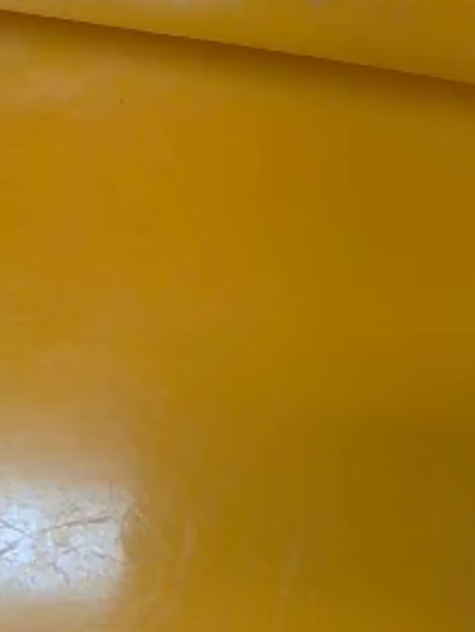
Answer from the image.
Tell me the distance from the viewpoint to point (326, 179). Roughly 0.217 meters.
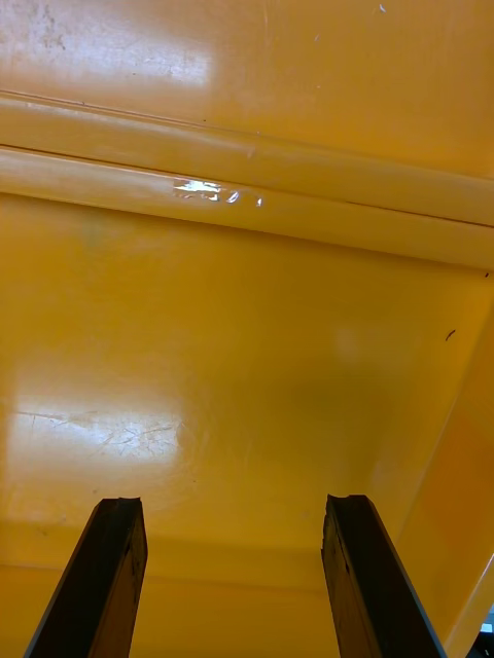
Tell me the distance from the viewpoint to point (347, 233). Roughly 0.146 meters.
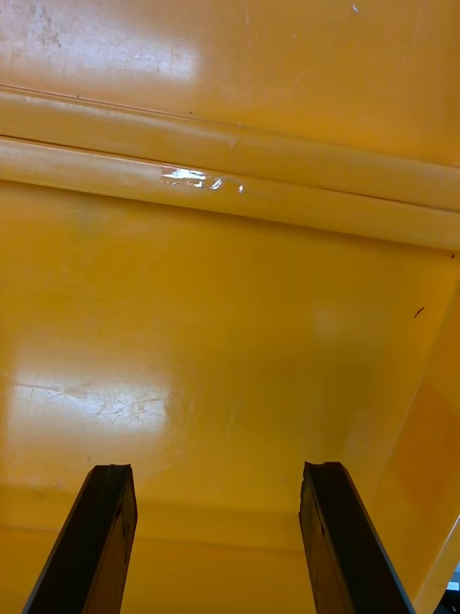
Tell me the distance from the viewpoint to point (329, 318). Roughly 0.232 meters.
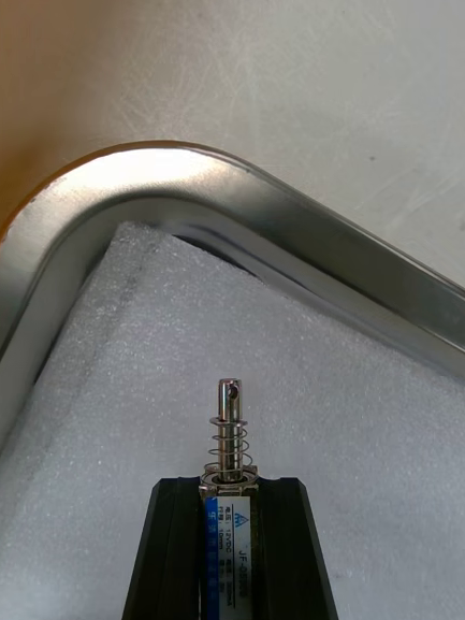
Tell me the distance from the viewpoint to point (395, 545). Roughly 0.132 meters.
